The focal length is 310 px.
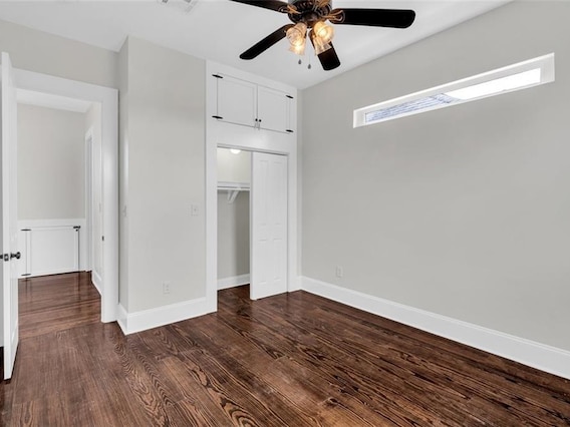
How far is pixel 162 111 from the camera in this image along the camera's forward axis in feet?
10.4

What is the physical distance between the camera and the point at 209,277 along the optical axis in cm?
352

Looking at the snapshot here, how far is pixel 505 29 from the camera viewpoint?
2571mm

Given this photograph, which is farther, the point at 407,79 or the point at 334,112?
the point at 334,112

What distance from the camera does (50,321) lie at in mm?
3156

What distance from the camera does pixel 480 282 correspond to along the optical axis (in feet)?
9.07

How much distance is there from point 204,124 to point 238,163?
56.4 inches

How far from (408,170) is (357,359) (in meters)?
1.90

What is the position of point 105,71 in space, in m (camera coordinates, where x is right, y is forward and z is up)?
(-1.87, 3.17, 1.48)

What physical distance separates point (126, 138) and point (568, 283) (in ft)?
12.7

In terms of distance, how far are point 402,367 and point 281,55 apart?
321cm

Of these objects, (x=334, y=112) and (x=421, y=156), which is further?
(x=334, y=112)

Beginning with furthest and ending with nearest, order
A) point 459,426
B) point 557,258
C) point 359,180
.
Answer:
1. point 359,180
2. point 557,258
3. point 459,426

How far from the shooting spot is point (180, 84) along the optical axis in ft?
10.8

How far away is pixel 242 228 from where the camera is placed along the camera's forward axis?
4.76 m

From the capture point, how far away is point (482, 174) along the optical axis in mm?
2726

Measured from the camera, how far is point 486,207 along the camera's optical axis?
2712 mm

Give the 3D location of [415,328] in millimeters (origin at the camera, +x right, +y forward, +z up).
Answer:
(1311, 3170, -1154)

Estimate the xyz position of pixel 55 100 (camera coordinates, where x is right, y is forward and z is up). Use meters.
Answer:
(-3.51, 4.61, 1.72)

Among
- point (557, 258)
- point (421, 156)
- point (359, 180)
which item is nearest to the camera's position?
point (557, 258)

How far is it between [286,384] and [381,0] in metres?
2.97

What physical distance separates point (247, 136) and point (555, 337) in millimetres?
3445

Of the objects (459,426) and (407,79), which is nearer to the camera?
(459,426)
